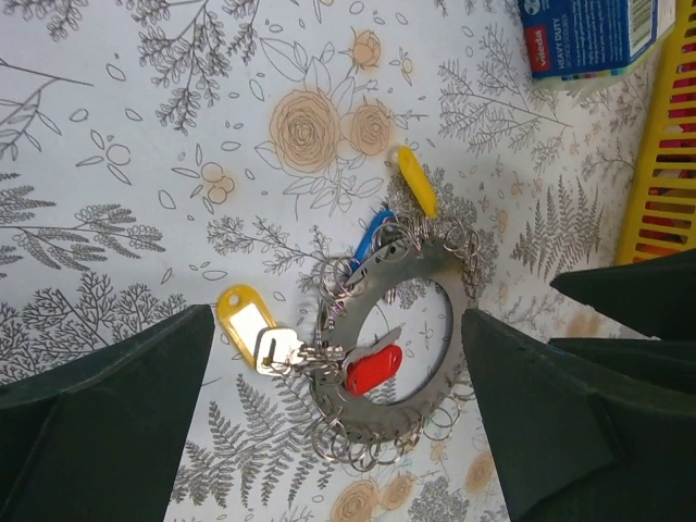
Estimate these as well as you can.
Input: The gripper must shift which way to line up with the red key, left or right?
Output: right
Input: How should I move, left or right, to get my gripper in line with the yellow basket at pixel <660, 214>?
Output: right
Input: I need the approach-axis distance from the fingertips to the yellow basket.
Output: roughly 22.5 centimetres
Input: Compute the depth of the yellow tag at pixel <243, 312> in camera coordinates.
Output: roughly 20.4 centimetres
